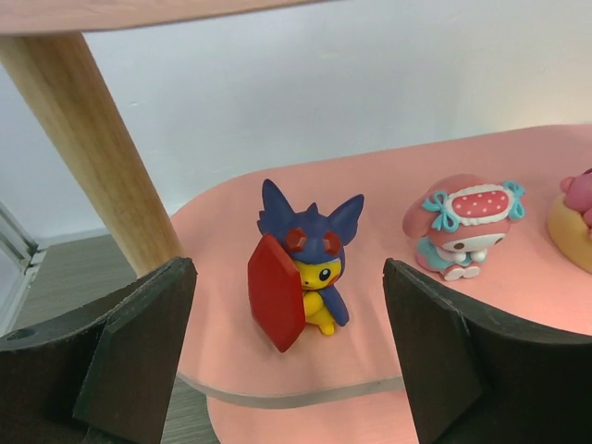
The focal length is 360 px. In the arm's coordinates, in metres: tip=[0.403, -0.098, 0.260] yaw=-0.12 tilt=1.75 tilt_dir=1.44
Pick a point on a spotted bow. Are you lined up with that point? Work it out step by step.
Spotted bow: pixel (463, 222)
Spot straight below the gripper: (288, 268)
Error right in the picture: about 0.079 m
Error up in the picture: about 0.022 m
Picture right, in the arm's axes = (cos(yaw), sin(yaw)) = (cos(-0.12), sin(-0.12)) = (0.993, -0.120)
Picture up, in the arm's axes = (-sin(yaw), cos(yaw)) = (0.120, 0.993)
Move = error right * picture right + error up * picture up = 0.079 * (0.993, -0.120) + 0.022 * (0.120, 0.993) = (0.081, 0.012) m
New position = tip + move = (0.403, -0.098) + (0.081, 0.012) = (0.484, -0.086) m
Length of the move = sqrt(0.081^2 + 0.012^2) = 0.082 m
Lined up (within 0.02 m)? 0.082 >= 0.02, so no
